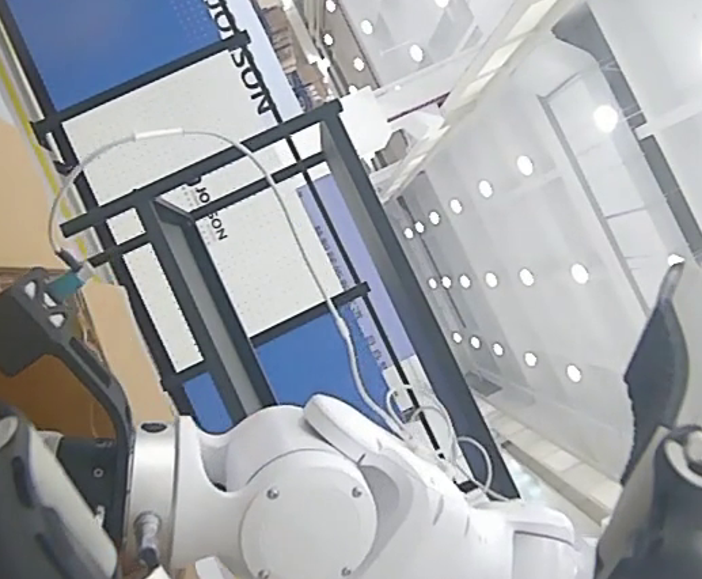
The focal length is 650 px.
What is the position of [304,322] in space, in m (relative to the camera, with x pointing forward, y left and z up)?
(3.264, 0.229, -0.163)

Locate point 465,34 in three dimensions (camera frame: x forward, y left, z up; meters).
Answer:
(6.005, -1.084, 2.414)

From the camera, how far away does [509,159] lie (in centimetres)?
669.0

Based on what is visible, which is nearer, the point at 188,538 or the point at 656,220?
the point at 188,538

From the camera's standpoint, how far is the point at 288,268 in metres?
3.288

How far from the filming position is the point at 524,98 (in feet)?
20.692

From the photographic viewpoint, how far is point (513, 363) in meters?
7.136

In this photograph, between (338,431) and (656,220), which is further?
(656,220)

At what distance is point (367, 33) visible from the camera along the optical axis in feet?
20.201

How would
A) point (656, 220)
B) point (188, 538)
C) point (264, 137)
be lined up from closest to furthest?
1. point (188, 538)
2. point (264, 137)
3. point (656, 220)

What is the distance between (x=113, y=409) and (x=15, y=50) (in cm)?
351.5

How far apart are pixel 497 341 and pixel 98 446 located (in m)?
6.961

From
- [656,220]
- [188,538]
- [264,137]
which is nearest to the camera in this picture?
[188,538]

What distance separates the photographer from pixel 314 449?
36.0cm

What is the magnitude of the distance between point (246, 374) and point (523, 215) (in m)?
5.884

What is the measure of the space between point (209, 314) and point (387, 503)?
82.4 cm

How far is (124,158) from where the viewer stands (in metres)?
3.238

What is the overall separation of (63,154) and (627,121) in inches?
181.95

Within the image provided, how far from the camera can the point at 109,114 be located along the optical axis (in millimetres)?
3233

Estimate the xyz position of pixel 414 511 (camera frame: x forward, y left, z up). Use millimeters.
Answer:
(373, -36, -124)

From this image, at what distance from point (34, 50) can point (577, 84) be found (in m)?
4.597

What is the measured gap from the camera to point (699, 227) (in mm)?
5454
